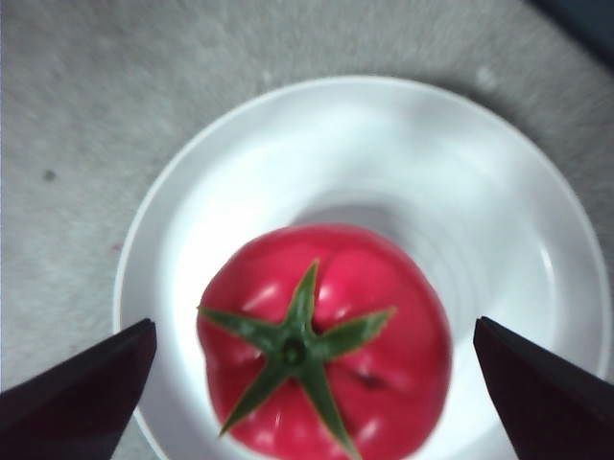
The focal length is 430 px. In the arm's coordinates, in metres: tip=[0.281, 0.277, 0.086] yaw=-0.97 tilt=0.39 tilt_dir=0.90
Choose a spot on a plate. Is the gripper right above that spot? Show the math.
Plate: pixel (399, 158)
Where the gripper would land: (318, 332)
Offset right in the picture ~ 0.026 m
Offset up in the picture ~ 0.059 m
Picture right, in the arm's axes = (cos(yaw), sin(yaw)) = (cos(-0.97), sin(-0.97)) = (0.565, -0.825)
Picture up, in the arm's axes = (-sin(yaw), cos(yaw)) = (0.825, 0.565)
Move = offset right * picture right + offset up * picture up = 0.026 * (0.565, -0.825) + 0.059 * (0.825, 0.565) = (0.063, 0.012) m
New position = tip + move = (0.281, 0.277) + (0.063, 0.012) = (0.344, 0.289) m
Distance to move = sqrt(0.063**2 + 0.012**2) = 0.064 m
Lined up (within 0.02 m)? 0.064 >= 0.02, so no
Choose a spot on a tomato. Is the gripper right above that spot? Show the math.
Tomato: pixel (387, 376)
Where the gripper would land: (318, 332)
Offset right in the picture ~ 0.019 m
Offset up in the picture ~ -0.008 m
Picture right, in the arm's axes = (cos(yaw), sin(yaw)) = (cos(-0.97), sin(-0.97)) = (0.565, -0.825)
Picture up, in the arm's axes = (-sin(yaw), cos(yaw)) = (0.825, 0.565)
Move = offset right * picture right + offset up * picture up = 0.019 * (0.565, -0.825) + (-0.008) * (0.825, 0.565) = (0.004, -0.020) m
New position = tip + move = (0.281, 0.277) + (0.004, -0.020) = (0.285, 0.257) m
Distance to move = sqrt(0.004**2 + (-0.020)**2) = 0.02040 m
Lined up (within 0.02 m)? 0.02040 >= 0.02, so no
